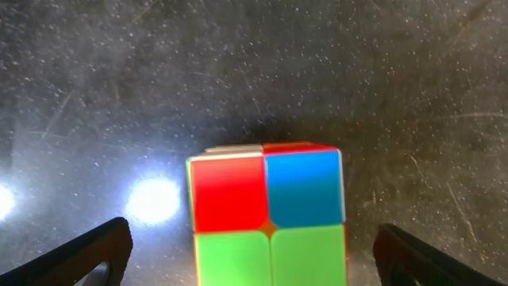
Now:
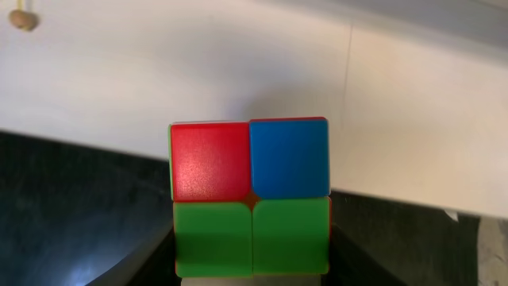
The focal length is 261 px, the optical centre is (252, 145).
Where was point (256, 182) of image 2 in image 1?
moved
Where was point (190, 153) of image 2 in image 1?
moved
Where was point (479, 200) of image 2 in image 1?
out of view
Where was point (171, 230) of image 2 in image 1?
on the gripper
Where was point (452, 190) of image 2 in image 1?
out of view
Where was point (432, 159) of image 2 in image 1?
out of view
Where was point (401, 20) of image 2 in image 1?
out of view
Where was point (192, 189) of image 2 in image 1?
moved
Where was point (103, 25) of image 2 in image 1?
out of view
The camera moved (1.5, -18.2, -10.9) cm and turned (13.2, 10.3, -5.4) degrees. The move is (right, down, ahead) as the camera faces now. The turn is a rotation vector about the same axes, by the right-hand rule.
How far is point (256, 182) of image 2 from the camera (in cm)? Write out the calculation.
Match in image 1: it moved, so can't triangulate
Estimated depth ≈ 8.0 cm
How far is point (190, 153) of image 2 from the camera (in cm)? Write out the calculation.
Match in image 1: it moved, so can't triangulate
Estimated depth ≈ 8.0 cm
